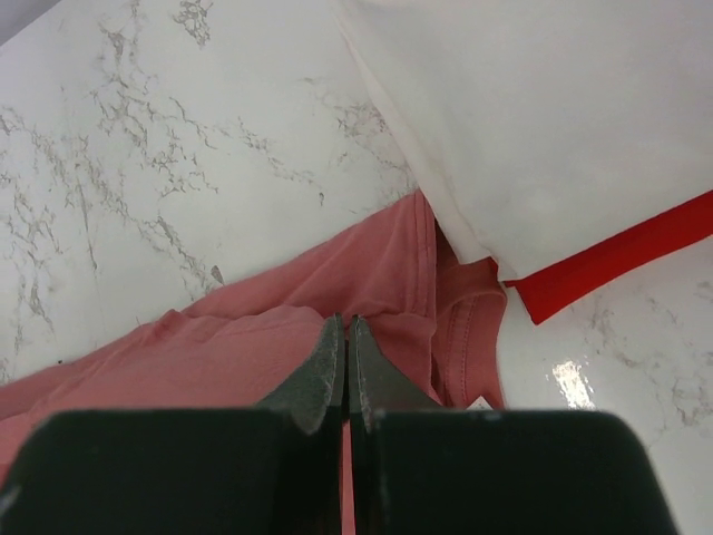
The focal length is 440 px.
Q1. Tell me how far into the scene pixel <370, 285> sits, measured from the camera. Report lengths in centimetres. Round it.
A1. Maybe 24 centimetres.

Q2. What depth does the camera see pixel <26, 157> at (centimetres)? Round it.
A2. It's 40 centimetres away.

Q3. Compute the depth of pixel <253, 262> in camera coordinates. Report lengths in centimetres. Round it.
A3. Depth: 30 centimetres.

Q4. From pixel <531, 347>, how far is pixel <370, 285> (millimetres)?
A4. Estimated: 93 millimetres.

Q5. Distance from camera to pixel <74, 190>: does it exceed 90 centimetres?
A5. No.

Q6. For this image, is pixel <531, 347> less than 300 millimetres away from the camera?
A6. Yes.

